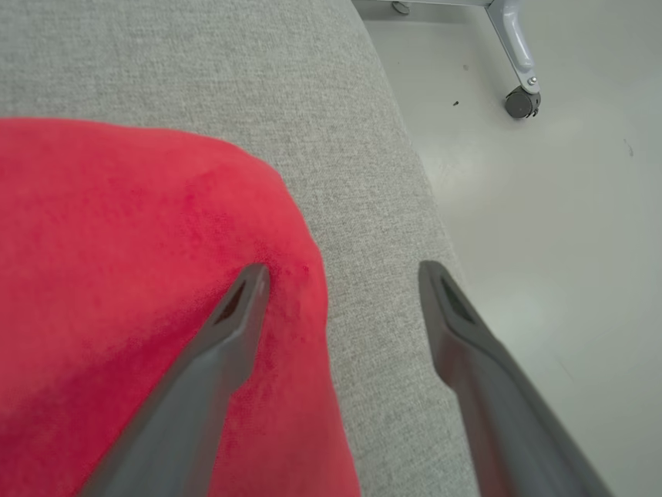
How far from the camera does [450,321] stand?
8.2cm

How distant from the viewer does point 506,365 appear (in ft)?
0.236

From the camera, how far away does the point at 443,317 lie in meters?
0.084

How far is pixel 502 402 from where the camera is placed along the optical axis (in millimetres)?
66

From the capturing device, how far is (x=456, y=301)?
89 millimetres

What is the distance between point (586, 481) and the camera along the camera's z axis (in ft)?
0.175

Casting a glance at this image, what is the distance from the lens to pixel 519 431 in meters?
0.061

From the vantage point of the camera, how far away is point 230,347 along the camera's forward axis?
0.075 m

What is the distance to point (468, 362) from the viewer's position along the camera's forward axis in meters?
0.075
